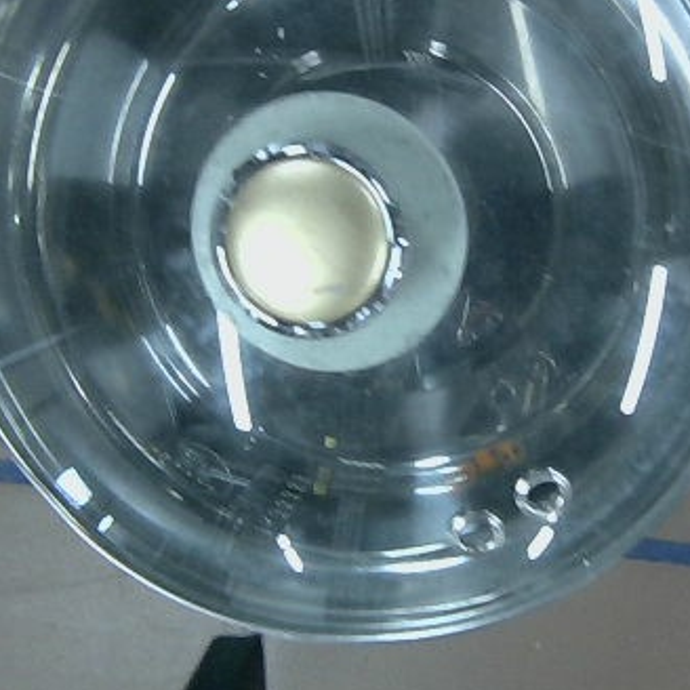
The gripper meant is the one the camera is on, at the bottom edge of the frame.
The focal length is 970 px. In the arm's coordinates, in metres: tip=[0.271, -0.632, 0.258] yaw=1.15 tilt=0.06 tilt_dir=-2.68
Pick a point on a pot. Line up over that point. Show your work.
Pot: at (350, 198)
Spot straight below the gripper: (537, 456)
Gap right in the picture: about -0.042 m
Gap up in the picture: about 0.079 m
Picture right, in the arm's axes = (cos(yaw), sin(yaw)) = (cos(1.15), sin(1.15)) = (0.408, 0.913)
Picture up, in the arm's axes = (-sin(yaw), cos(yaw)) = (-0.913, 0.408)
Move = gap right * picture right + gap up * picture up = -0.042 * (0.408, 0.913) + 0.079 * (-0.913, 0.408) = (-0.089, -0.006) m
Target = tip + move = (0.271, -0.632) + (-0.089, -0.006) = (0.182, -0.638) m
Distance to move = sqrt((-0.089)^2 + (-0.006)^2) = 0.089 m
Lined up before the move (within 0.02 m)? 0.089 >= 0.02, so no
